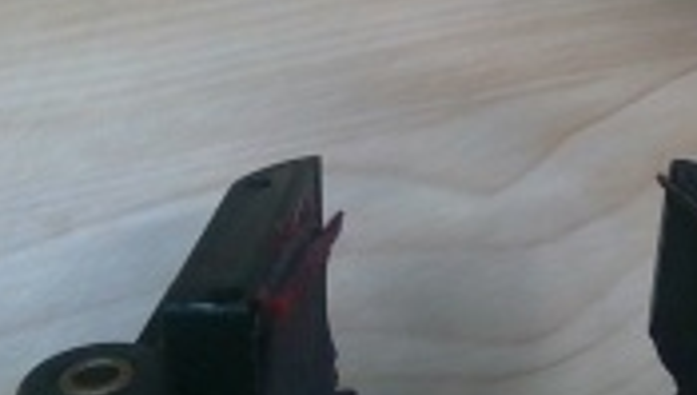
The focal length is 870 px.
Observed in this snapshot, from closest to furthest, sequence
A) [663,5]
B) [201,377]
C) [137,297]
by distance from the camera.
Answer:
1. [201,377]
2. [137,297]
3. [663,5]

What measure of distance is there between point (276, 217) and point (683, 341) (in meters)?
0.04

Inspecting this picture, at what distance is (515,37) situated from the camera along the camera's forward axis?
150 millimetres

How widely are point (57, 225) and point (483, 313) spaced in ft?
0.21

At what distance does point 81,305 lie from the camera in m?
0.13

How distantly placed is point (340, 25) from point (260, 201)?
0.213 feet

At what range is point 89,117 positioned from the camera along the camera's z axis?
0.459 feet

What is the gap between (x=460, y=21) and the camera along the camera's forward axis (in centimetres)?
15.1

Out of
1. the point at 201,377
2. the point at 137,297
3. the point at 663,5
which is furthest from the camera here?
the point at 663,5

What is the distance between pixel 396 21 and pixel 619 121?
0.137ft

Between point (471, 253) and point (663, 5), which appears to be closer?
point (471, 253)

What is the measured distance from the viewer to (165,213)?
13.4cm

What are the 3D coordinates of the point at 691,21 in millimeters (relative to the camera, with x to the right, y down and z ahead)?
(62, -32, 153)

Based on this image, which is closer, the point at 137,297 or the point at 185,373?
the point at 185,373

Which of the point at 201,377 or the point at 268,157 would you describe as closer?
the point at 201,377

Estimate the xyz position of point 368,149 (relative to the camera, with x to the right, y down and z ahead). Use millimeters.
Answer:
(3, -8, 140)

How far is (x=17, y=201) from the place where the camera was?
0.13 metres

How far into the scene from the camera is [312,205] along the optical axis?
0.10 metres

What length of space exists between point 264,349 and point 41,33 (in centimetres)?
9.3

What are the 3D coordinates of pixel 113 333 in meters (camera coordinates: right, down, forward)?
(-0.033, 0.019, 0.126)

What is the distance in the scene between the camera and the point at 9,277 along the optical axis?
0.422 feet

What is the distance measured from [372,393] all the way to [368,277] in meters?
0.02

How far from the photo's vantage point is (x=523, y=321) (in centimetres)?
12.8
